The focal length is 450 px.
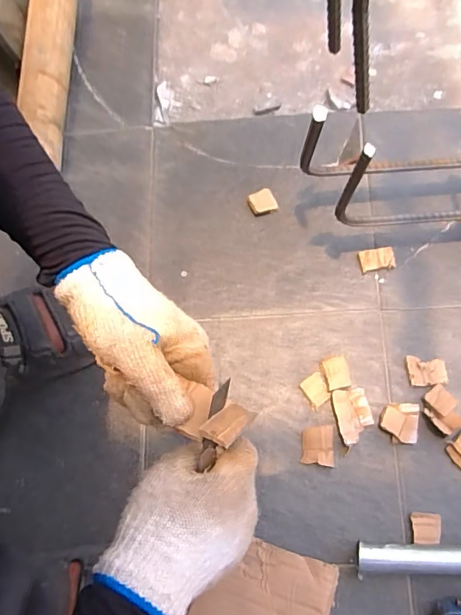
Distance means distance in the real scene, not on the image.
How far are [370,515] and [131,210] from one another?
499 mm

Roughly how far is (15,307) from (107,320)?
28.9 cm

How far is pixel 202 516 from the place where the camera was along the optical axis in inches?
11.11

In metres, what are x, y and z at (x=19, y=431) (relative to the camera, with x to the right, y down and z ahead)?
(-0.257, 0.157, 0.565)

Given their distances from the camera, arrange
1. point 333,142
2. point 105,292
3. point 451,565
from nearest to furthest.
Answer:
point 105,292 → point 451,565 → point 333,142

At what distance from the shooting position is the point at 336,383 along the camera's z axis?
51.6 centimetres

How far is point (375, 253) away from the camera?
574mm

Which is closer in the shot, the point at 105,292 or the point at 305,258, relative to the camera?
the point at 105,292

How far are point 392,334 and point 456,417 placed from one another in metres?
0.124

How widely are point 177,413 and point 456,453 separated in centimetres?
34.1

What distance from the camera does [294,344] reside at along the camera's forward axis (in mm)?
552

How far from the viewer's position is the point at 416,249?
57.7cm

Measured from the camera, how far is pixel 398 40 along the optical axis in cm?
73.6

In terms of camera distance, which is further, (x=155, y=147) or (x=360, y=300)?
(x=155, y=147)

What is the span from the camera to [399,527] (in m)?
0.452

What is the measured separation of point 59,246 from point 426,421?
16.41 inches

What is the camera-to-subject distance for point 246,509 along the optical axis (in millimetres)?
301

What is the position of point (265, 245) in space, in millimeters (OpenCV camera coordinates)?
(49, -78, 612)

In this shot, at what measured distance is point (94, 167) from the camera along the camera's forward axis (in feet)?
2.280

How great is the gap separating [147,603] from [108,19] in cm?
82.4

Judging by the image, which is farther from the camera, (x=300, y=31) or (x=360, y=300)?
(x=300, y=31)

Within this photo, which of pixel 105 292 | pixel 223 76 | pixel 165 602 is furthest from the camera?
pixel 223 76

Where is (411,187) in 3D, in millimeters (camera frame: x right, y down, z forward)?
(245, -157, 607)
